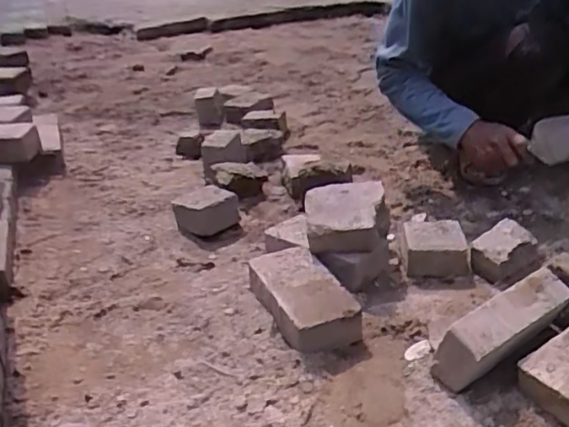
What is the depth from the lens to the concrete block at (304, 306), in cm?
96.5
